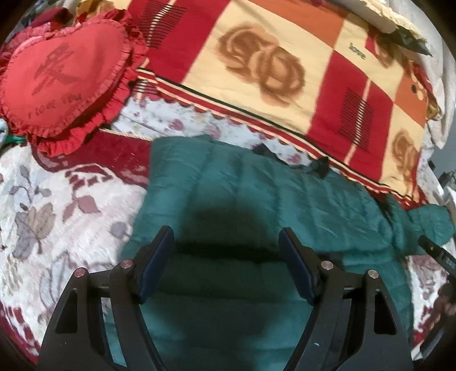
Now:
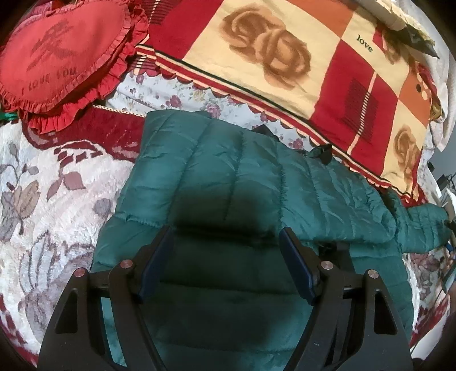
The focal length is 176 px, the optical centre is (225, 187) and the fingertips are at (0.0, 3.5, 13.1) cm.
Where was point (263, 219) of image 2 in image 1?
[261, 239]
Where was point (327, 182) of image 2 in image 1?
[321, 198]
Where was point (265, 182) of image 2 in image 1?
[262, 204]
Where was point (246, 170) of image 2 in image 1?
[245, 194]
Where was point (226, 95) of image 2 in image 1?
[225, 117]
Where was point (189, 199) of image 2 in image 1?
[196, 223]
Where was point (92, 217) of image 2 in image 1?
[109, 239]
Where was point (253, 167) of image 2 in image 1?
[251, 191]
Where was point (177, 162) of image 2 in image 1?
[184, 190]
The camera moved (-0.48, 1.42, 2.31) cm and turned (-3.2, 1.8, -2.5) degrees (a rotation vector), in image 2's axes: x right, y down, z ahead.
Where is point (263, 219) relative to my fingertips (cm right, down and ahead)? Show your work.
In image 1: (261, 239)
Lens distortion: small
Without the rotation = (261, 239) rotated by (3.2, -1.8, 2.5) degrees = (253, 230)
Parallax in y = 230 − 219 = 11 px
Pixels from centre = 230 − 187 = 43 px
Depth = (focal length × move down − pixels from centre × move ahead) ÷ parallax = (176 × 1.42 − 43 × 2.31) ÷ 11 = (249.92 − 99.33) ÷ 11 = 150.59 ÷ 11 = 13.7 cm
Right of the camera = (x − centre x) × depth ÷ focal length = (263 − 225) × 13.7 ÷ 176 = 3.0 cm
Down from the camera = (y − centre y) × depth ÷ focal length = (219 − 187) × 13.7 ÷ 176 = 2.5 cm
Offset = (right, down, depth) − fingertips = (3.0, 2.5, 13.7) − (0.0, 3.5, 13.1) = (3.0, -1.0, 0.6) cm
Would the fingertips close on that exact spot? maybe
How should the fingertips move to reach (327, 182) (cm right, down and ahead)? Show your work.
In image 1: (321, 198)
Lens distortion: significant, but it mostly cancels in the depth
Without the rotation = (321, 198) rotated by (3.2, -1.8, 2.5) degrees = (313, 192)
Parallax in x = 313 − 327 = -14 px
Pixels from centre = 313 − 225 = 88 px
Depth = (focal length × move right − pixels from centre × move ahead) ÷ parallax = (176 × (-0.48) − 88 × 2.31) ÷ (-14) = (-84.48 − 203.28) ÷ (-14) = -287.76 ÷ (-14) = 20.6 cm
Right of the camera ≈ 13.4 cm
Down from the camera ≈ -0.6 cm
Offset = (right, down, depth) − fingertips = (13.4, -0.6, 20.6) − (0.0, 3.5, 13.1) = (13.4, -4.1, 7.5) cm
Would the fingertips close on that exact spot? no
